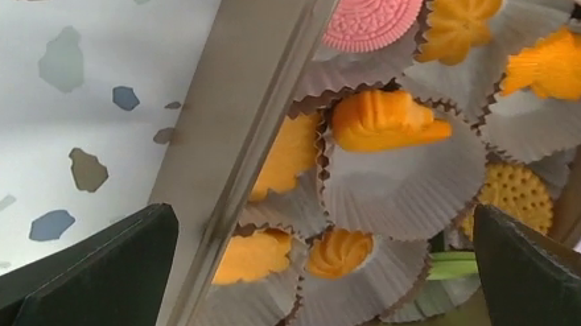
Which would a vertical shutter slit moving right-to-left across the frame expose last, the orange fish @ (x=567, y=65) or the swirl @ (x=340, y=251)? Answer: the swirl
If a sheet slid horizontally across the camera's lens and covered the orange fish before the pink round cookie, which side did it come in from, left or right? Answer: right
Is the claim 'the pink round cookie is nearer the camera than the swirl' true? Answer: yes
Does `assert z(the pink round cookie) <= z(the swirl)` pass, with z the distance along the camera's optical axis? Answer: yes
After a quarter turn to the right, which edge would the pink round cookie be closer to, the bottom or top? Answer: bottom
